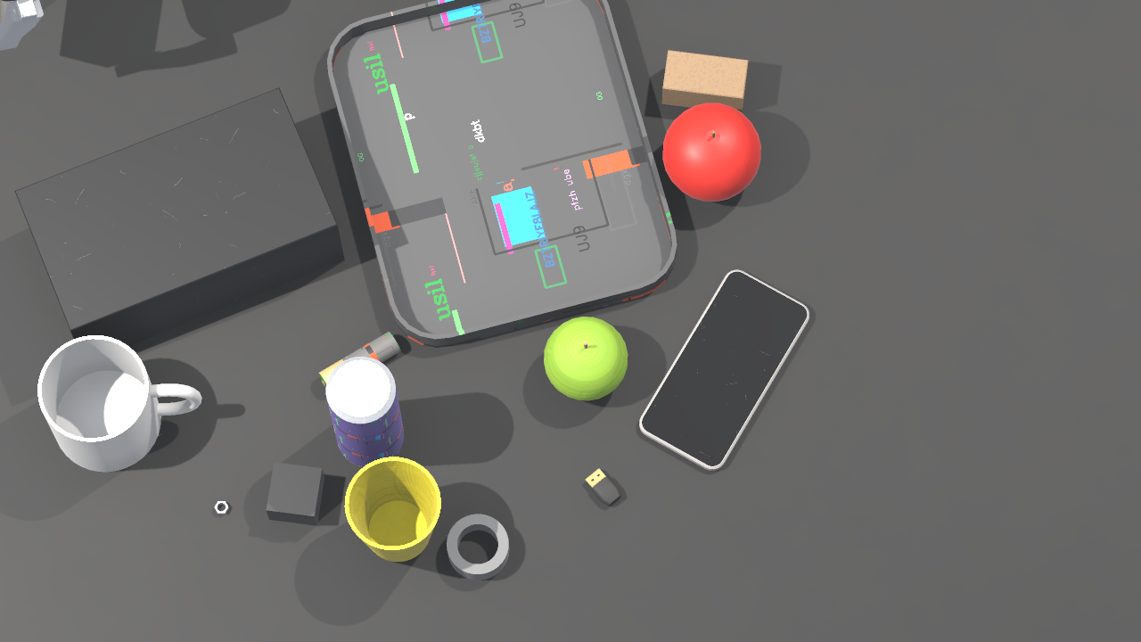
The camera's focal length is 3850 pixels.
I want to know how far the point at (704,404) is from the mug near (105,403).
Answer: ~0.47 m
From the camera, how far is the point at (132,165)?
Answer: ~3.01 m
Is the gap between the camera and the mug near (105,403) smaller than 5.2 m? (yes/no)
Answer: Yes
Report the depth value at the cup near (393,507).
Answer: ~3.01 m
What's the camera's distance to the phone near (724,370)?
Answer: ~3.04 m
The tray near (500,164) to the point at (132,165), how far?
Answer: ~0.30 m
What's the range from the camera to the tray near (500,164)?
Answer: ~3.10 m
